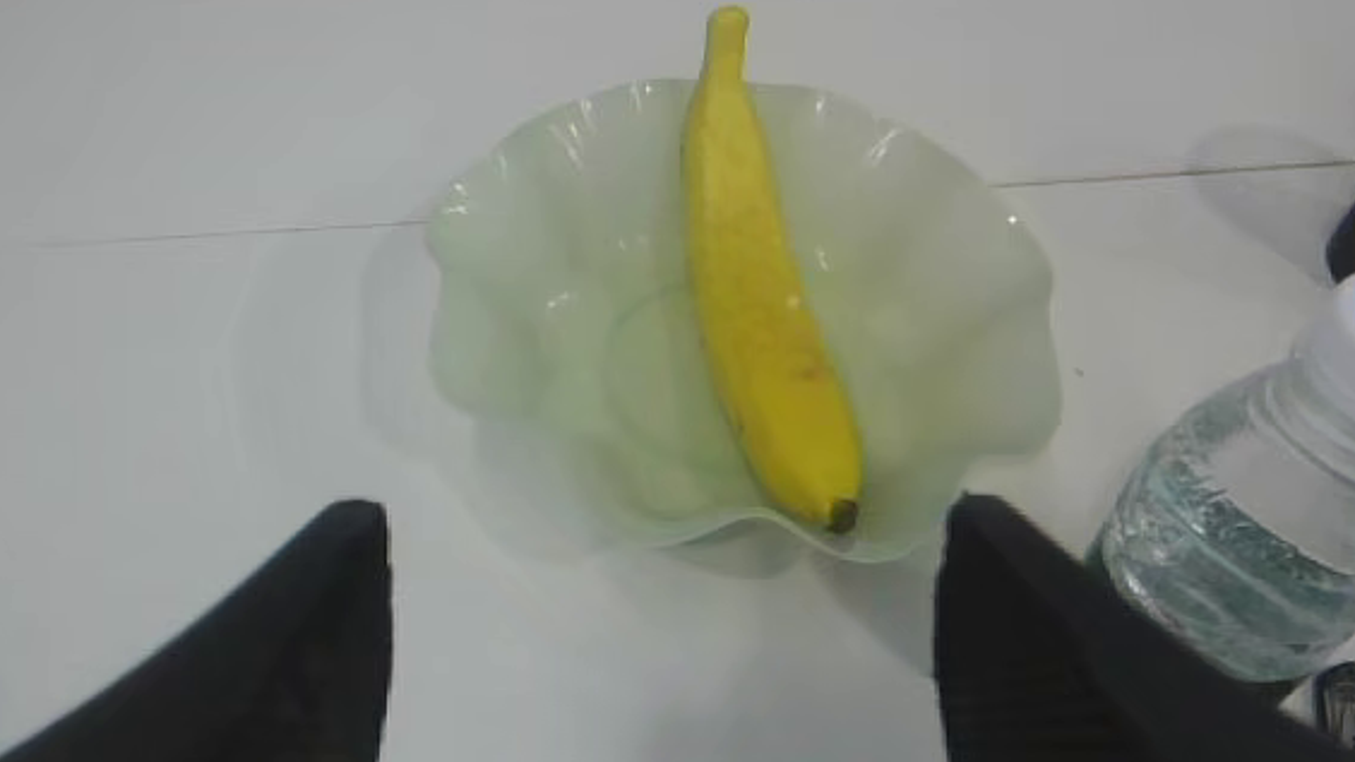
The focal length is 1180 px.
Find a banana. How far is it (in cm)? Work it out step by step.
Pixel: (760, 299)
Edges: (692, 296), (801, 267)
Apparent span = sqrt((801 - 692)^2 + (296 - 267)^2) = 113 px
True span: about 4.2 cm
Distance from the camera = focal length * true span / apparent span = 1180 * 4.2 / 113 = 43.9 cm
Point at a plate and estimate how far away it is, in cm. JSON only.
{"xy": [964, 251], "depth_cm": 43.5}
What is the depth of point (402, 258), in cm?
47.6
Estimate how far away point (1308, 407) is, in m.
0.245
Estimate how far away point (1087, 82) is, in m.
0.589
